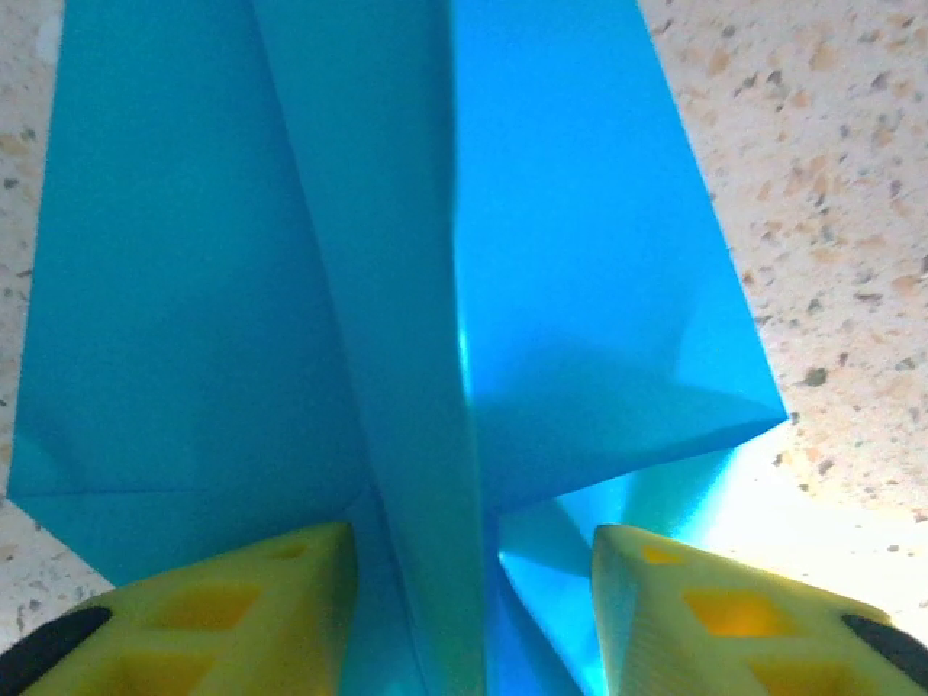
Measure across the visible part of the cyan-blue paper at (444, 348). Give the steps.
Real size ≈ 12.4 cm
Endpoints: (26, 348), (760, 348)
Apparent size = 760 − 26 = 734 px
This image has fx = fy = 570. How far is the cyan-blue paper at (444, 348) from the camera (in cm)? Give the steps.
Depth = focal length × real size / apparent size = 570 × 12.4 / 734 = 9.6 cm
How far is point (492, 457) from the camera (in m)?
0.09
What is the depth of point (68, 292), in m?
0.09
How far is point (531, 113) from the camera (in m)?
0.09
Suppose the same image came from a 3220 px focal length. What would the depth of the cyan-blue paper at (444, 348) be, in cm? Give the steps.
Depth = focal length × real size / apparent size = 3220 × 12.4 / 734 = 54.4 cm
